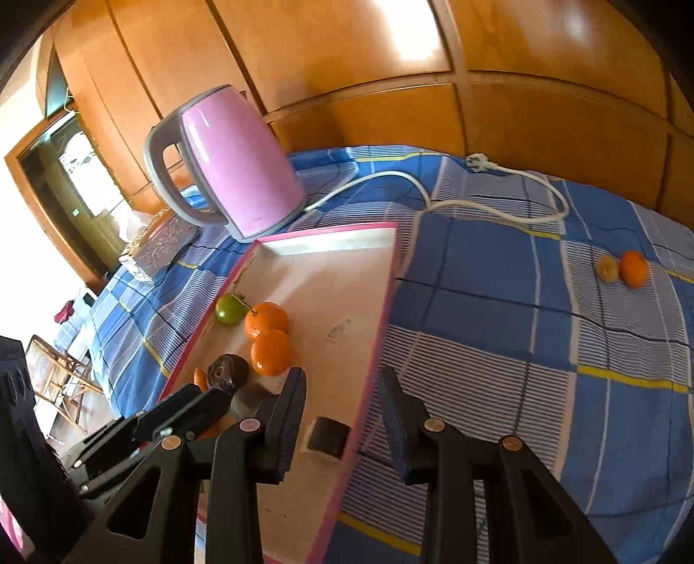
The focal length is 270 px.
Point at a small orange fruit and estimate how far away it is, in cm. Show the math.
Position in the image: (271, 349)
Edge pixels: (250, 352), (291, 352)
Apparent span = 291 - 250 = 41 px
Real span ≈ 3.3 cm
Distance = focal length * real span / apparent span = 270 * 3.3 / 41 = 21.7 cm
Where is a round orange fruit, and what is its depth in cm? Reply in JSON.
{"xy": [263, 316], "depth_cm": 22.2}
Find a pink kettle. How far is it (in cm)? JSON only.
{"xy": [237, 163], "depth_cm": 30.0}
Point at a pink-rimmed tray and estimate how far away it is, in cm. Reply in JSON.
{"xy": [331, 277], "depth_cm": 27.2}
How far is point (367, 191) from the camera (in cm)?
36.1
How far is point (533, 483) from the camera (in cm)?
4.6
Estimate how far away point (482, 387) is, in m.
0.16
